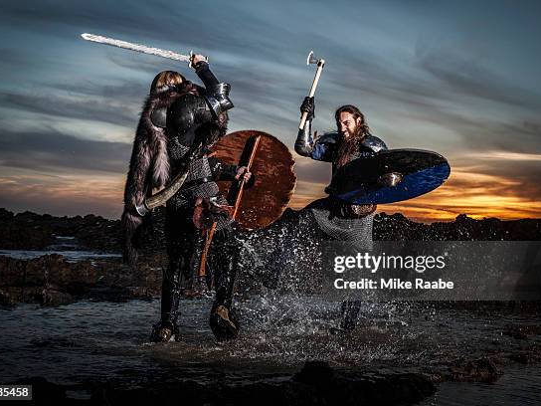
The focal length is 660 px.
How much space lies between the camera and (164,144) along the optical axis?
17.9ft

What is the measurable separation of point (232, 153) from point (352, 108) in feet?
4.52

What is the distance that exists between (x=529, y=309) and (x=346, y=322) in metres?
3.39

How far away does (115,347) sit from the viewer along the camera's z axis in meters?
5.24

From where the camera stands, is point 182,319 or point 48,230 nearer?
point 182,319

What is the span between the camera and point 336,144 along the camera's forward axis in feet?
21.6

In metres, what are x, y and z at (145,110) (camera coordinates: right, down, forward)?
(-1.04, -0.77, 5.48)

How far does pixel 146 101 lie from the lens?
5.53m

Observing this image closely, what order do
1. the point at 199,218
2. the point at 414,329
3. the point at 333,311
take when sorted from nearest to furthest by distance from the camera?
1. the point at 199,218
2. the point at 414,329
3. the point at 333,311

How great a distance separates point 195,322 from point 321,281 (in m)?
3.77

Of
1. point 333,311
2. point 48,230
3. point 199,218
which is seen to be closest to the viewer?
point 199,218

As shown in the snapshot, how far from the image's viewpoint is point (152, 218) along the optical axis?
18.9ft

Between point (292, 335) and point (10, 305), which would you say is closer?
point (292, 335)

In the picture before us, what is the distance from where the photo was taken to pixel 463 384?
4311 millimetres

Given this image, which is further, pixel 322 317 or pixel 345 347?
pixel 322 317

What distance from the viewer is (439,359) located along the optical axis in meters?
5.04

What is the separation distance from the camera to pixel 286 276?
11.1m

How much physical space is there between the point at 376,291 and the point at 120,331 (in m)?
5.34

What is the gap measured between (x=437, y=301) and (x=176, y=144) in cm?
519

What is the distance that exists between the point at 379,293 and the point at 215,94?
5.90m

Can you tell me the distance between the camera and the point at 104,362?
467cm

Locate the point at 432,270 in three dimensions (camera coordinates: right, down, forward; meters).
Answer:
(2.74, 1.14, 11.15)

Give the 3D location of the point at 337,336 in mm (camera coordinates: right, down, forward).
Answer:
(615, 1227, 6019)
